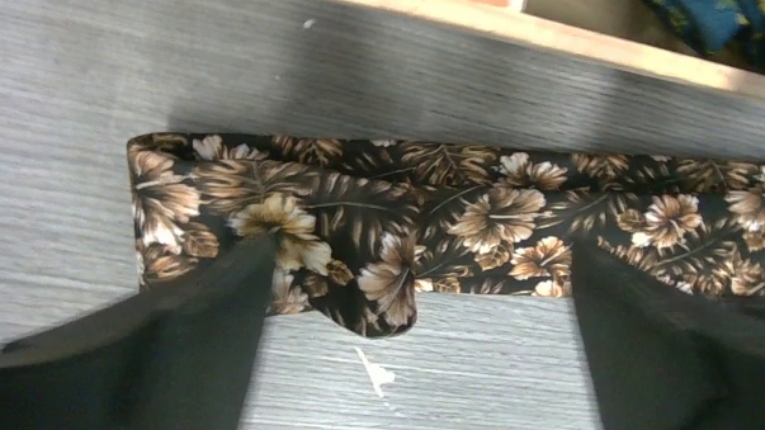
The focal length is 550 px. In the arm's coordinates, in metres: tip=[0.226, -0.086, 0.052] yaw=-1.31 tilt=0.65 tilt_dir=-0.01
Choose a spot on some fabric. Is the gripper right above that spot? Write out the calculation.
Fabric: pixel (405, 217)
Going straight down, the gripper lands at: (420, 247)
Offset right in the image ~ -0.005 m
Offset up in the image ~ 0.011 m
Image right, in the arm's axes = (cos(yaw), sin(yaw)) = (cos(-1.31), sin(-1.31)) = (0.258, -0.966)
Image up, in the arm's axes = (-sin(yaw), cos(yaw)) = (0.966, 0.258)
Move = offset right * image right + offset up * image up = -0.005 * (0.258, -0.966) + 0.011 * (0.966, 0.258) = (0.009, 0.008) m
Goal = tip + move = (0.226, -0.086) + (0.009, 0.008) = (0.235, -0.078) m
Length of the move = sqrt(0.009**2 + 0.008**2) = 0.012 m
Lined up (within 0.02 m)? 0.012 < 0.02, so yes
